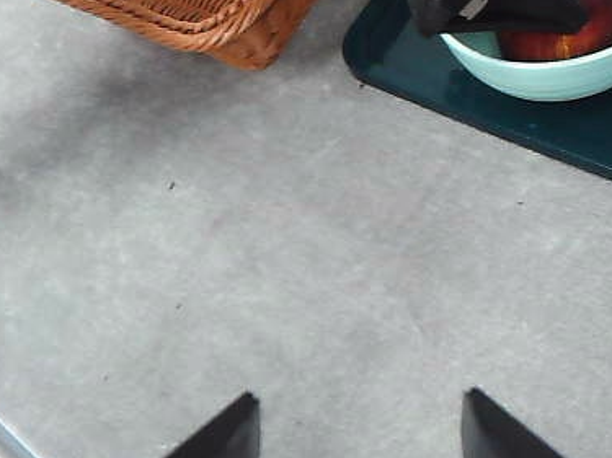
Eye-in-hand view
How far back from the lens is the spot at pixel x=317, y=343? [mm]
Looks like 347 millimeters.
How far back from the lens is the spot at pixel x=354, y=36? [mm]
Looks like 421 millimeters.
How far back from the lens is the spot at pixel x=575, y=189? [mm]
Looks like 333 millimeters.
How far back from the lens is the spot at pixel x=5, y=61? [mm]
Looks like 544 millimeters.
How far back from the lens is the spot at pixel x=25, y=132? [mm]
Looks like 499 millimeters.
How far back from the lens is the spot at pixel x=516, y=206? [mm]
Looks like 340 millimeters.
